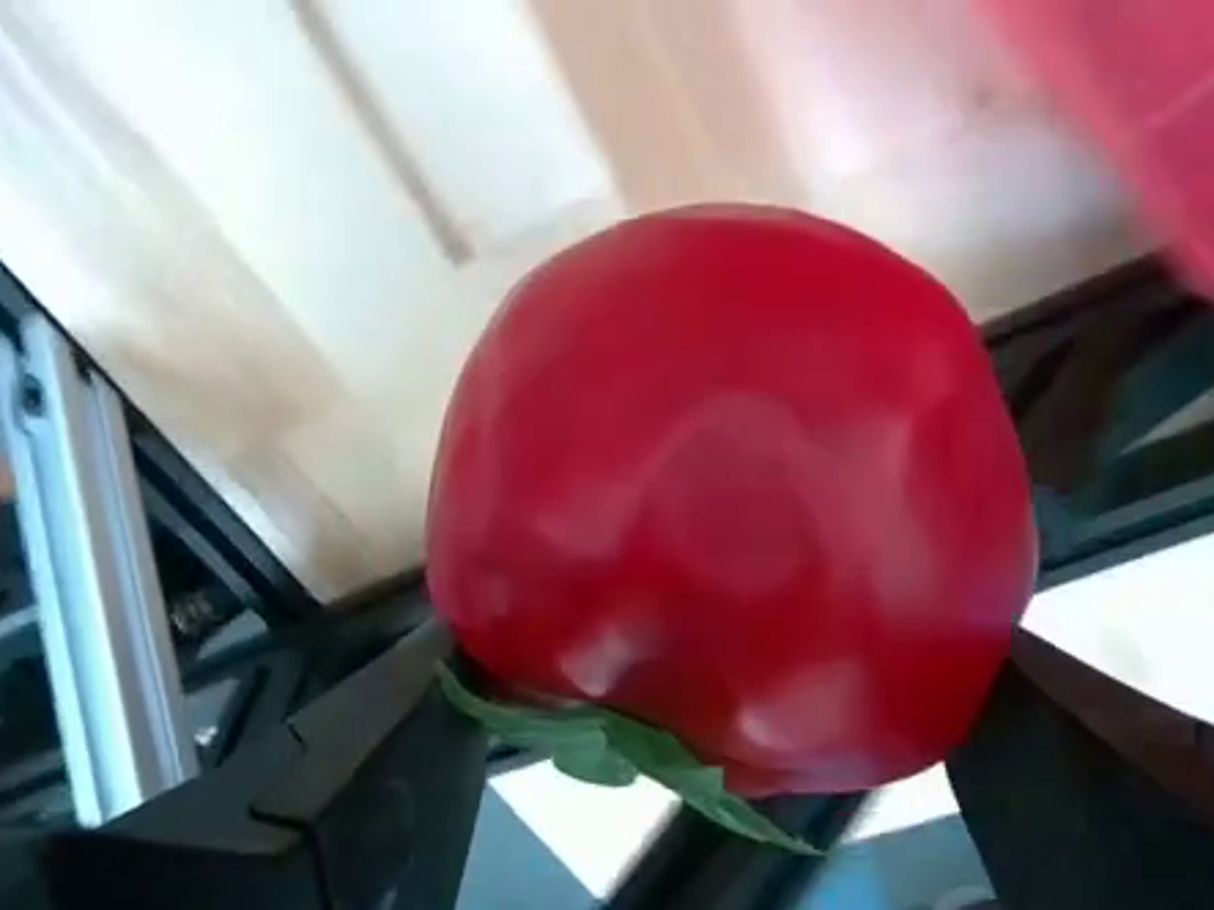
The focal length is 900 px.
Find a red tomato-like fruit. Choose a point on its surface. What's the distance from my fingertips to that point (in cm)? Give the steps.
Where the fingertips would meet: pixel (717, 652), depth ≈ 10.9 cm
Red tomato-like fruit: pixel (730, 494), depth ≈ 8.2 cm
Forward = object depth − fingertip depth = 8.2 − 10.9 = -2.7 cm
Right of the fingertips ≈ -0.2 cm
Down from the fingertips ≈ -1.9 cm
Straight-line distance = √(forward² + right² + down²) = √((-2.7)² + (-0.2)² + (-1.9)²) = 3.3 cm
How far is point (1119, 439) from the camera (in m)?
0.211
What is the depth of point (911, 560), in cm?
8.2
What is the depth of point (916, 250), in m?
0.212
